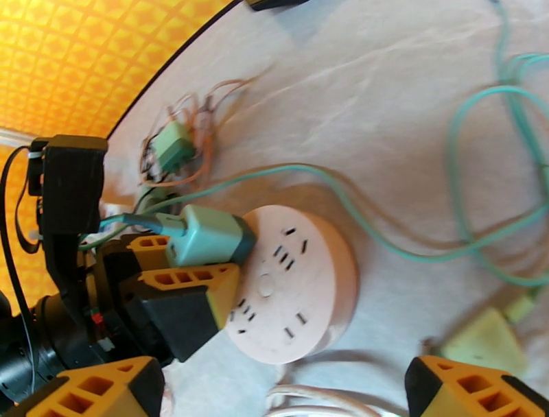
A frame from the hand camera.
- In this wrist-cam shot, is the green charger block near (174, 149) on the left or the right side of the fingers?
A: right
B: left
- B
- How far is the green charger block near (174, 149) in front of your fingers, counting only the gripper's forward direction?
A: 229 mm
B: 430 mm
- A
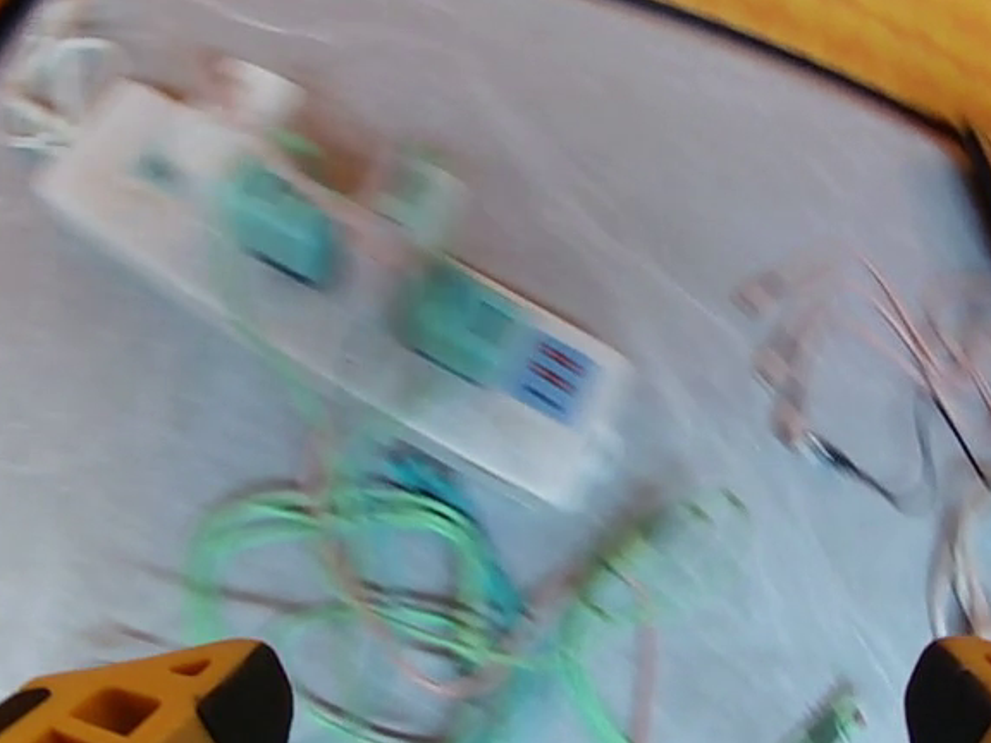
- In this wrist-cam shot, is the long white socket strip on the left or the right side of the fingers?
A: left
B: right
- A
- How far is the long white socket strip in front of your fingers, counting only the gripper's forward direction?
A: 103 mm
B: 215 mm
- B
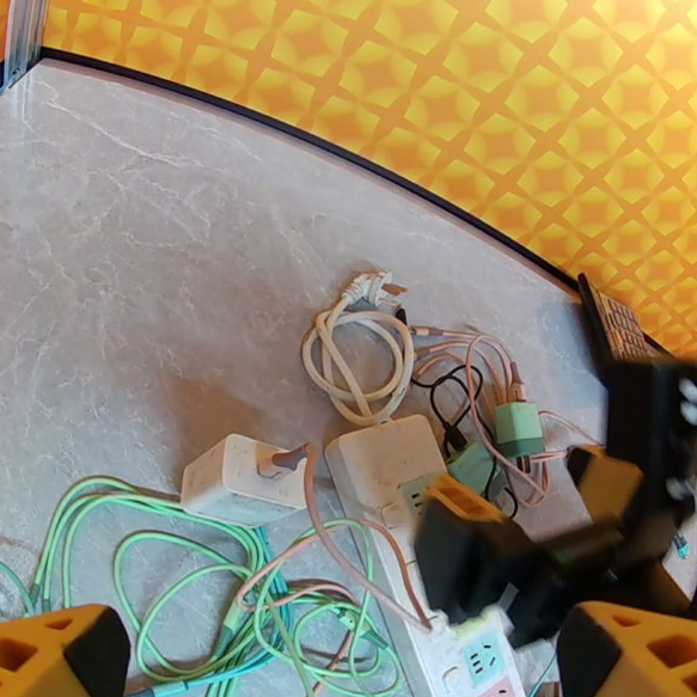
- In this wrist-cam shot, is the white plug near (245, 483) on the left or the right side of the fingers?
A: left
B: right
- A
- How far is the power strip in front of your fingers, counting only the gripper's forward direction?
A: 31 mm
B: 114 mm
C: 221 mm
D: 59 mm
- B
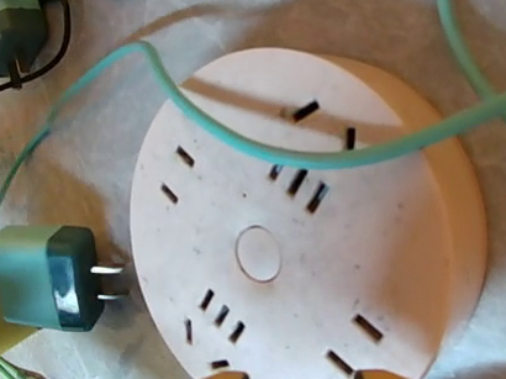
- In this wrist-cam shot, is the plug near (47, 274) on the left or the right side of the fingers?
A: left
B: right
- A
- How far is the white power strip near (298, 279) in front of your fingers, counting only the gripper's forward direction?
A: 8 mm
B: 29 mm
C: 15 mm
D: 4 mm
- B
